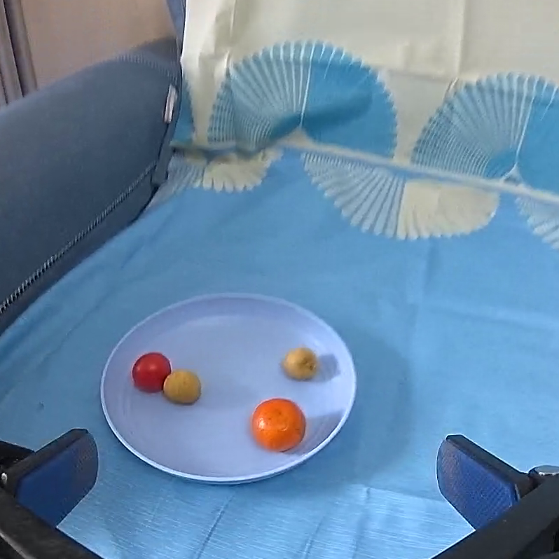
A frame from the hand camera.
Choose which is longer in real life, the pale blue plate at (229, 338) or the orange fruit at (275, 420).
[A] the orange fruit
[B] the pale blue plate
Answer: B
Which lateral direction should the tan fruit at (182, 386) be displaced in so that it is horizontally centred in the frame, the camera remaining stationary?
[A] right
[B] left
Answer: A
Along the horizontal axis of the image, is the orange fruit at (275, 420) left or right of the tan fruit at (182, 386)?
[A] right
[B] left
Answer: A
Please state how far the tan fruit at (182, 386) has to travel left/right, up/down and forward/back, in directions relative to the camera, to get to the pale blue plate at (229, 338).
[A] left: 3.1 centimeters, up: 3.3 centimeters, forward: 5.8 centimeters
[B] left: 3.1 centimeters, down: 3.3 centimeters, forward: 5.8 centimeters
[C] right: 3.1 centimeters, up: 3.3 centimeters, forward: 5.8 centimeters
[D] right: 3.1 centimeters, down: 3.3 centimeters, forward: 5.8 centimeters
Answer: C
